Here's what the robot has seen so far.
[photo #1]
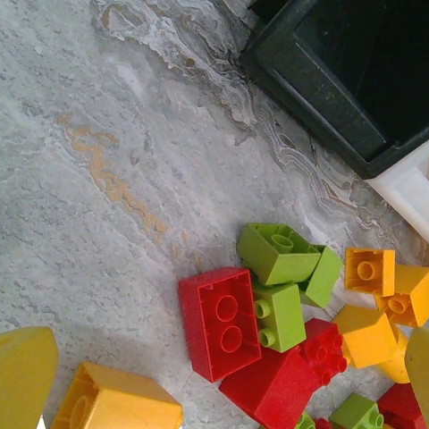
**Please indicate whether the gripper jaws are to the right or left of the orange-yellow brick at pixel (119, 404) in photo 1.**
right

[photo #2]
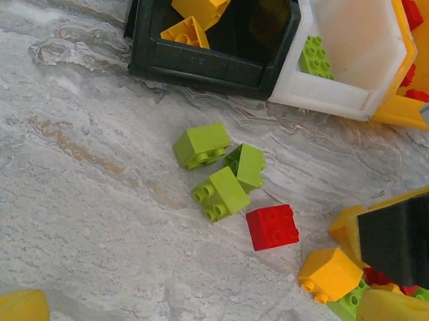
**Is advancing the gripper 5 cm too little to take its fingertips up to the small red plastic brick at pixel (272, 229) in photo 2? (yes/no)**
yes

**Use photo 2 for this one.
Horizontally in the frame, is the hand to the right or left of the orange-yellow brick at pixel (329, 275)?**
left

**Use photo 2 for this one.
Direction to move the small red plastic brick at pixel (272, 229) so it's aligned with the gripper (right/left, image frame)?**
left

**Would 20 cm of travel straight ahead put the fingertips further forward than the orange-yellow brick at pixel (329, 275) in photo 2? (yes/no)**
yes

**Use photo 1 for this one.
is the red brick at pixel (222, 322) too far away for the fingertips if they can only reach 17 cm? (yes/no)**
no

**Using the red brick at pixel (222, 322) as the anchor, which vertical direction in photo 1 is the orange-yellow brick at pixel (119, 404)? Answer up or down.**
down

